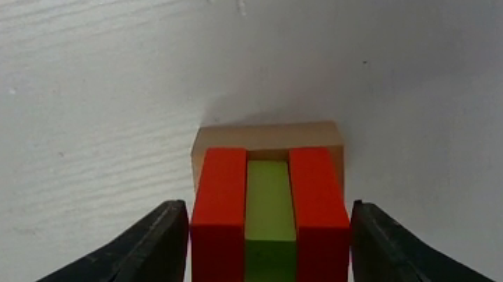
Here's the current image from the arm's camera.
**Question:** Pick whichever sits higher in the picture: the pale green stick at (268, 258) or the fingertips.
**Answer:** The fingertips are higher in the picture.

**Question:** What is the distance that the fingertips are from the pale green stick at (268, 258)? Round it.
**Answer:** 2 centimeters from the fingertips.

